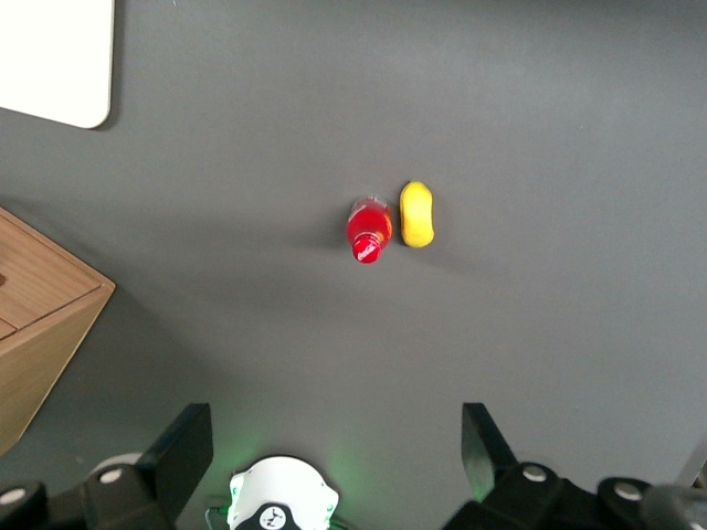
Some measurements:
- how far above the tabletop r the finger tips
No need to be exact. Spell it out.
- Four hundred forty millimetres
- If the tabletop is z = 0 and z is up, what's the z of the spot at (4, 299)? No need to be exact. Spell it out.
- One hundred thirty-nine millimetres
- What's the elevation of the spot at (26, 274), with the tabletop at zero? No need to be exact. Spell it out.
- Eighty-six millimetres
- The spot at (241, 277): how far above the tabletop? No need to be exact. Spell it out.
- Zero millimetres
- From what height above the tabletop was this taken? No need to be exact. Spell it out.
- Five hundred seventy millimetres
